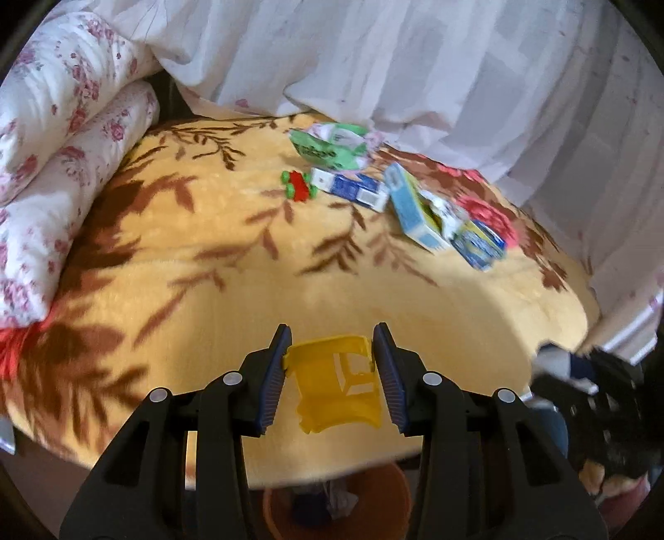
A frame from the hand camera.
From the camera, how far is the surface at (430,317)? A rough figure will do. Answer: 24 cm
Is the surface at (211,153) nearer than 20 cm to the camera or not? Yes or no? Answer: No
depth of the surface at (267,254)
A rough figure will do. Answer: 27 cm
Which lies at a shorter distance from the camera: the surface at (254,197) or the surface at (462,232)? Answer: The surface at (254,197)
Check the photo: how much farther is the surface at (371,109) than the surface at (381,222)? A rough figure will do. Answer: 11 cm
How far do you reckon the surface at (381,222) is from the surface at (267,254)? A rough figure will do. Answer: 18 cm
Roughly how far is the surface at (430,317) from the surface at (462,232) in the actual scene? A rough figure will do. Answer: 20 cm
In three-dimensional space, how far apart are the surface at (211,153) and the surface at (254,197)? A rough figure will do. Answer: 15 cm
